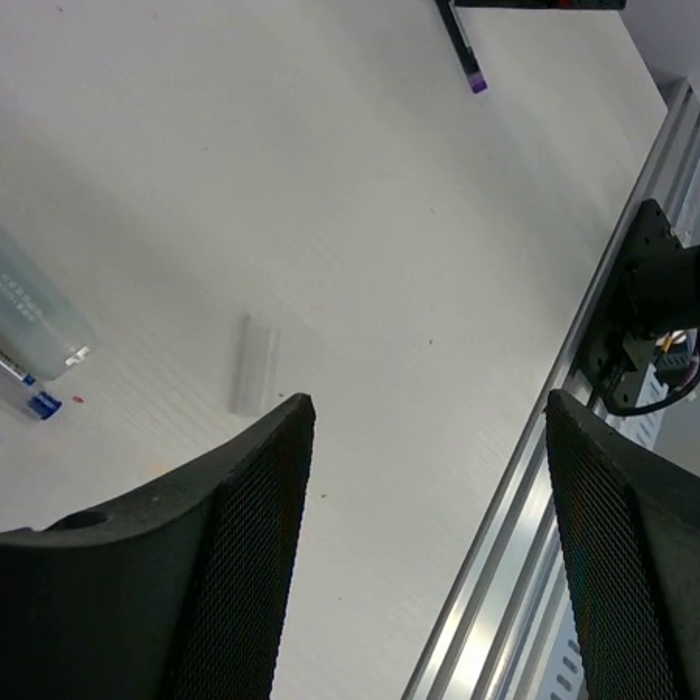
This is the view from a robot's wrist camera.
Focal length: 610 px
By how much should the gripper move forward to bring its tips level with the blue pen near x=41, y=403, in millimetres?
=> 33 mm
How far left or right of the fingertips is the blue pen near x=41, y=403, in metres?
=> left 0.134 m
